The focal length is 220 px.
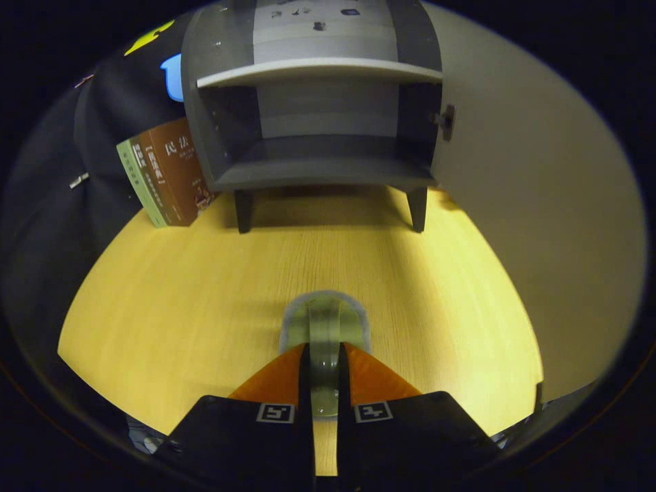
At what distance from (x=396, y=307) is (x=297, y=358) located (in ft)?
0.64

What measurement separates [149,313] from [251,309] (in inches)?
7.66

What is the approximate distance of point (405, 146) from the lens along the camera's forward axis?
0.44 meters

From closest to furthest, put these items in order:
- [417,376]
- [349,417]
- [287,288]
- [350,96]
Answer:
[349,417] < [417,376] < [287,288] < [350,96]

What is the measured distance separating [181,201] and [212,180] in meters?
0.15

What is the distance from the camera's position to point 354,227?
1.341ft

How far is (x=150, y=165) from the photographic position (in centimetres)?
31.5

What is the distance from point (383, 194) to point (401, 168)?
0.15 metres

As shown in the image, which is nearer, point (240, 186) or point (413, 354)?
point (413, 354)

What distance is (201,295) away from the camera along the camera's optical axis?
0.30 meters

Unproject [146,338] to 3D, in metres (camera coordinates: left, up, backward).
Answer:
(0.284, -0.162, -0.232)

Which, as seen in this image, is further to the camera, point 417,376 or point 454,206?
point 454,206

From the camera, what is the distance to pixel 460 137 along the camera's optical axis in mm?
211

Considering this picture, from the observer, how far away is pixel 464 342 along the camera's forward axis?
231 mm

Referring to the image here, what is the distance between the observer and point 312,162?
0.37 metres

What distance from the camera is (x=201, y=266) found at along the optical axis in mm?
346

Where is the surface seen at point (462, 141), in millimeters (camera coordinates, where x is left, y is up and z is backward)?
(-164, 149, -208)

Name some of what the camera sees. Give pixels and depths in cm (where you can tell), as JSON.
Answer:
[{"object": "wooden table", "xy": [177, 294], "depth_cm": 30.0}, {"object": "dark latch", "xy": [447, 121], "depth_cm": 22.6}, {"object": "light shelf", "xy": [320, 69]}, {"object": "small grey cabinet", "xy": [320, 173], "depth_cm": 33.0}, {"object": "grey-green cup", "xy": [356, 319]}]
